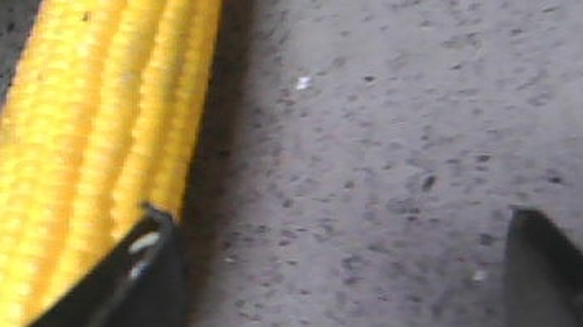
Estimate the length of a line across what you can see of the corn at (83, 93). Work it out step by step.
True span: about 4.5 cm
Edges: (16, 71), (195, 130)
Apparent span = sqrt((195 - 16)^2 + (130 - 71)^2) = 188 px
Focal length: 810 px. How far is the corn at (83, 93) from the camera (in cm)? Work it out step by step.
Distance from the camera = focal length * true span / apparent span = 810 * 4.5 / 188 = 19.4 cm
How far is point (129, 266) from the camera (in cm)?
9.5
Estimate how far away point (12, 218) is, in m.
0.176
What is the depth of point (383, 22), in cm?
24.0
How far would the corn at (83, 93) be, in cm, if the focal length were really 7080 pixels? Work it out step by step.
Distance from the camera = focal length * true span / apparent span = 7080 * 4.5 / 188 = 169.5 cm
